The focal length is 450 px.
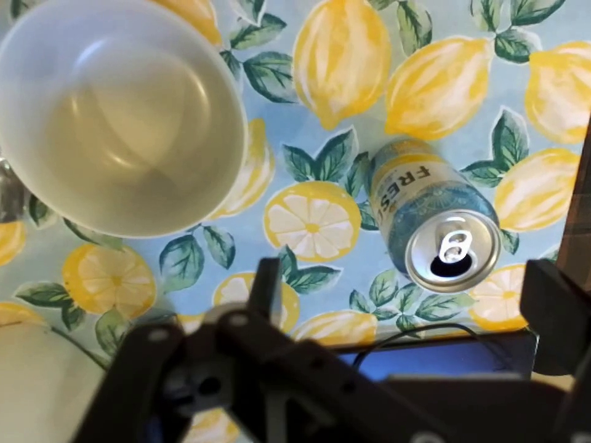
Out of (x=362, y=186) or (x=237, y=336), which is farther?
(x=362, y=186)

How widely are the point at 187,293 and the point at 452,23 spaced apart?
0.975 feet

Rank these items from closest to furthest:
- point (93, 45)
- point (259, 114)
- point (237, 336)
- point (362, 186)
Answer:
point (237, 336), point (93, 45), point (259, 114), point (362, 186)

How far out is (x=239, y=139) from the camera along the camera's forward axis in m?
0.278

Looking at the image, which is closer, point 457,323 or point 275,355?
point 275,355

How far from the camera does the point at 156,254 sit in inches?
14.97

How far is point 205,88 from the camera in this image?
0.994 ft

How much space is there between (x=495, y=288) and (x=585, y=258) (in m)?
0.470

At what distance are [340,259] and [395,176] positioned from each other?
0.118 m

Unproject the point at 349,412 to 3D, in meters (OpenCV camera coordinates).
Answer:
(0.009, 0.033, 0.077)

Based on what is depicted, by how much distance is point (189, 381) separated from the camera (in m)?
0.112

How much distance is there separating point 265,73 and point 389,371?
0.294 m

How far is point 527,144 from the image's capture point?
0.342 m

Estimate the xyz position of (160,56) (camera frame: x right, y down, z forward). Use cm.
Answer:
(-8.8, -10.8, 30.2)

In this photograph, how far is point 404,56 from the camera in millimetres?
315

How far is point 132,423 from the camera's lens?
8.3 cm

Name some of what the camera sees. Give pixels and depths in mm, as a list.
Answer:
- can (430, 215): 237 mm

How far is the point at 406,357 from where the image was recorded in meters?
0.423
